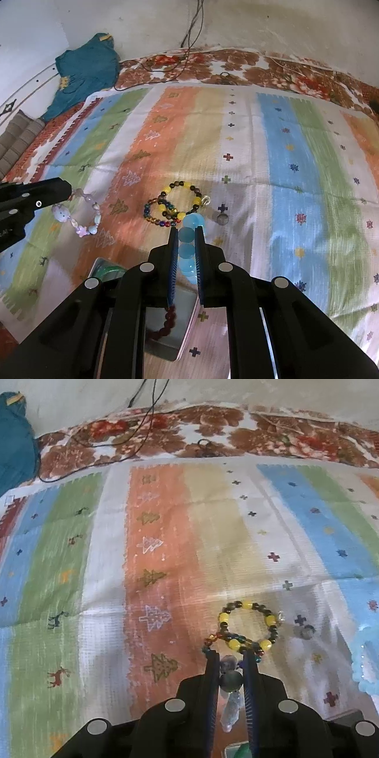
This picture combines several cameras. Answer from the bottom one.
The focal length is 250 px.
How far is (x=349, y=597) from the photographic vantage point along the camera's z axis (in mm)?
329

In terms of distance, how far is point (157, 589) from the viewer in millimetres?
351

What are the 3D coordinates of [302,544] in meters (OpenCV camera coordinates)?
(0.193, -0.045, 0.402)

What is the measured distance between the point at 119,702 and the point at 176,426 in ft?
2.52

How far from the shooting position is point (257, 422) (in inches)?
28.59

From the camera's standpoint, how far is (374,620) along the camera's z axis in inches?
11.85

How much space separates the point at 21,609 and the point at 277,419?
902mm

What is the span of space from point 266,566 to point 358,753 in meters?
0.34

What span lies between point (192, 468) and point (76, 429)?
51.4 cm

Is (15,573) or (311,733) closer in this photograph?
(311,733)

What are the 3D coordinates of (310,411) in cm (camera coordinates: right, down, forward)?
(44.1, -64.6, 77.4)

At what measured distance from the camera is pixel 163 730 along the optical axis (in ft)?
0.20

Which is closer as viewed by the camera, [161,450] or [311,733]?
[311,733]

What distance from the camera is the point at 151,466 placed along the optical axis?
0.58 metres

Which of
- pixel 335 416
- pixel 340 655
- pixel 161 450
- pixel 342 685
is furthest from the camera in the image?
pixel 335 416

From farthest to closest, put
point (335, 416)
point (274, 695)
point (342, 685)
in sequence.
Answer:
point (335, 416) > point (342, 685) > point (274, 695)

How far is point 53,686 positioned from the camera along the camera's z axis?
25.8cm

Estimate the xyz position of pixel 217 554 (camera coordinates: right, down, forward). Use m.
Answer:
(0.044, -0.022, 0.390)

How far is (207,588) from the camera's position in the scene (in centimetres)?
34.9

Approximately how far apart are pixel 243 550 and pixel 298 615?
0.445ft

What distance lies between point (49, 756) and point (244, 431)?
891 mm

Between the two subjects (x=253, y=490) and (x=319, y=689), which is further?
(x=253, y=490)

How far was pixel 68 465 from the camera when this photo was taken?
0.63 meters
